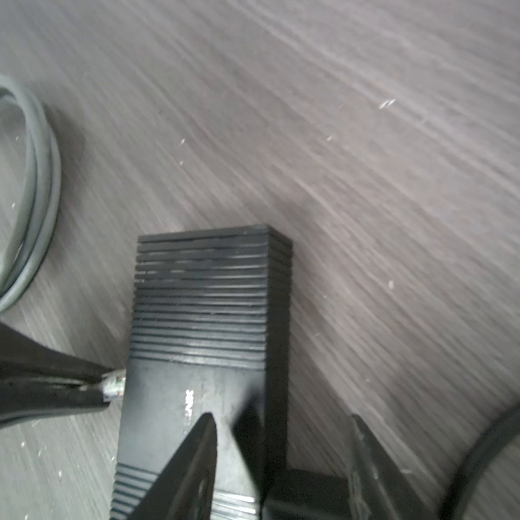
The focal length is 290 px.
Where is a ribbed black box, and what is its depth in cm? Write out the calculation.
Location: (209, 351)
Edge pixels: (127, 369), (287, 377)
Size in pixels = √((287 − 127)² + (377 − 369)²) = 160 px
True size ≈ 6.7 cm
Distance = focal length × true size / size in pixels = 290 × 6.7 / 160 = 12.1 cm
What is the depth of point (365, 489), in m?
0.07
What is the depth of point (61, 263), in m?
0.19
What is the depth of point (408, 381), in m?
0.11
